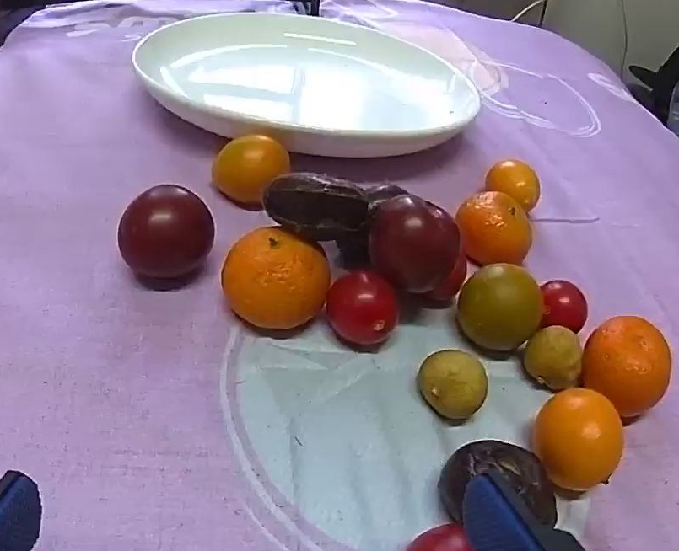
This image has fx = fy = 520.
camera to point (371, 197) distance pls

219mm

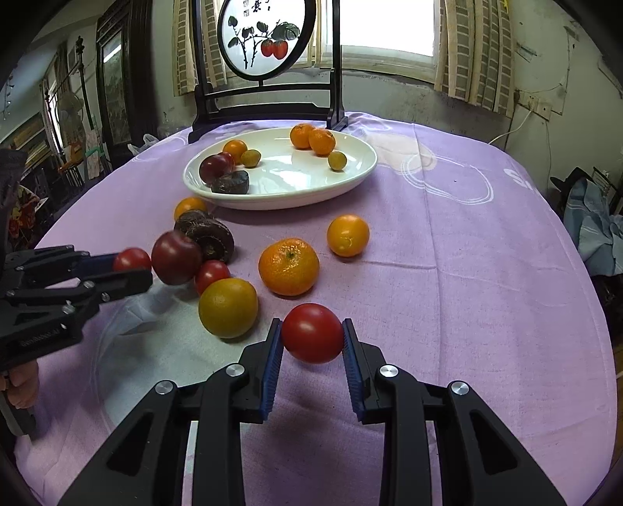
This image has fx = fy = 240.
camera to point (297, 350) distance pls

107mm

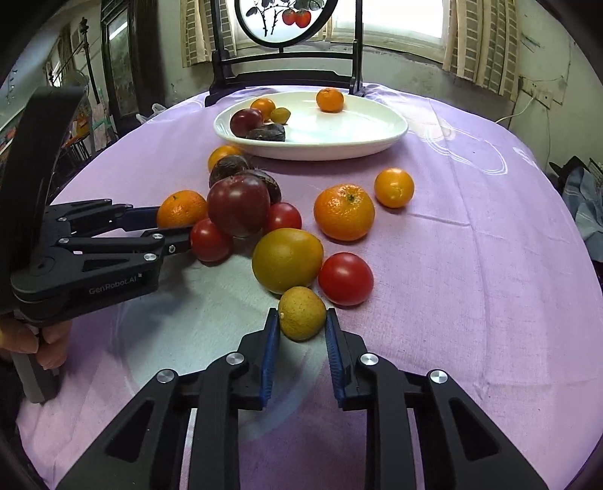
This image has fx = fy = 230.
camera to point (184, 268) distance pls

153mm

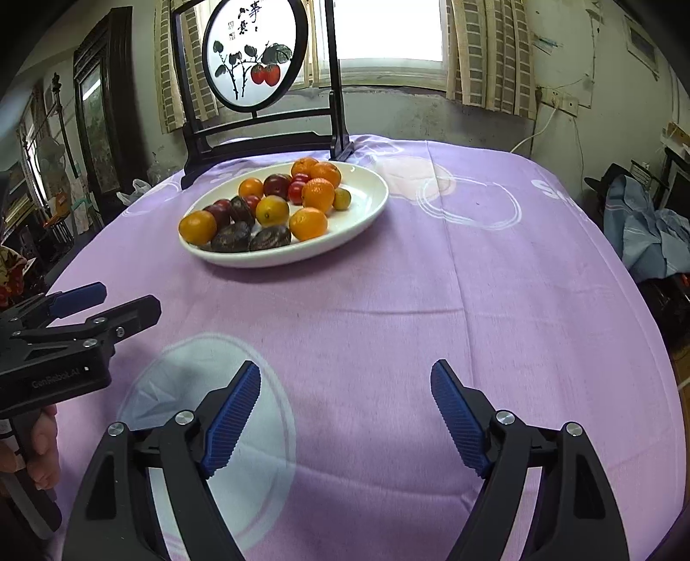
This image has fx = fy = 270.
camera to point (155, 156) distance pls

1135mm

